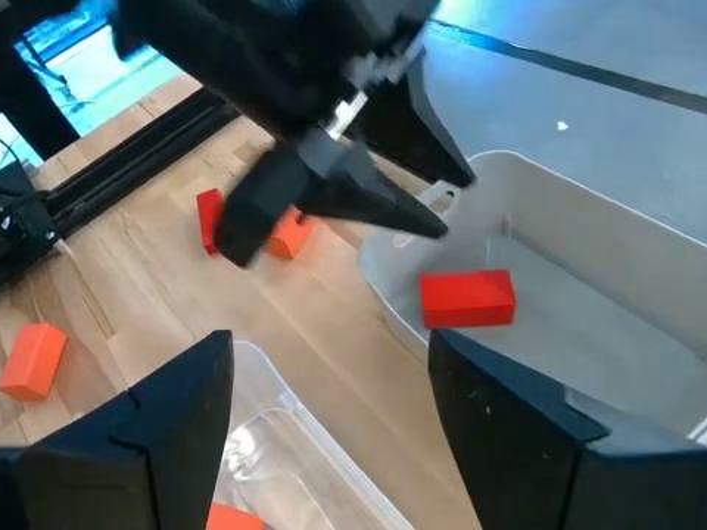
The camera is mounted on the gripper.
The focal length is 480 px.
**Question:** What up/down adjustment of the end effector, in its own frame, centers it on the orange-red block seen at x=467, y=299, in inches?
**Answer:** 3 in down

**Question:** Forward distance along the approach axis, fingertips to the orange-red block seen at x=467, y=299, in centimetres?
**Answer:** 20 cm

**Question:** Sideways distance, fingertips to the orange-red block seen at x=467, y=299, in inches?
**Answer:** 4 in to the right

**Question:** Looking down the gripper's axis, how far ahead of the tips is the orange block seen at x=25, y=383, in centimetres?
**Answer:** 24 cm

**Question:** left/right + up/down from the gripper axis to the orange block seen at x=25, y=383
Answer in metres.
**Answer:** 0.23 m to the left, 0.17 m down

